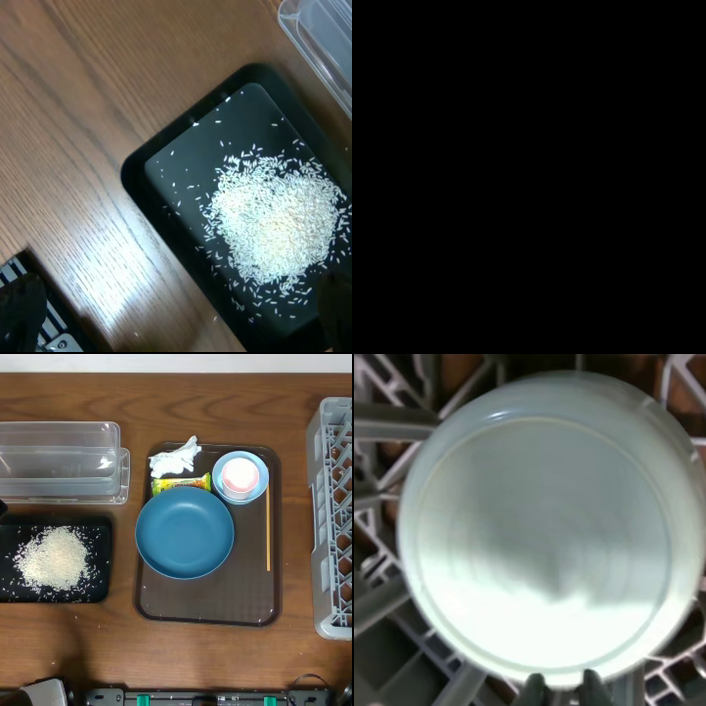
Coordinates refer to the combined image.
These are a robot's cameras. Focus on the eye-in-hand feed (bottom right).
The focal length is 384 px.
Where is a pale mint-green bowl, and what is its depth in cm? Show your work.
Location: (552, 531)
Opposite edges: (400, 500), (705, 553)
Size in pixels = √((705 − 400)² + (553 − 500)²) = 310 px
Physical size ≈ 9.6 cm
Depth = focal length × physical size / size in pixels = 384 × 9.6 / 310 = 11.9 cm
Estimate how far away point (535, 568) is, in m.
0.116
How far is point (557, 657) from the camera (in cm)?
12.3
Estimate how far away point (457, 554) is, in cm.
12.0
